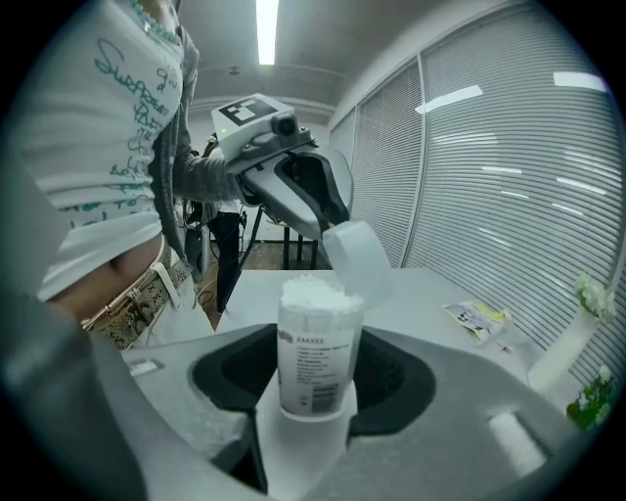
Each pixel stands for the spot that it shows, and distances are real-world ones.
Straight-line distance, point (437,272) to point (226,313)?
1.078 meters
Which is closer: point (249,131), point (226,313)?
point (249,131)
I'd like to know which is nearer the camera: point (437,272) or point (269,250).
point (437,272)
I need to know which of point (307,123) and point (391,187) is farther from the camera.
point (307,123)
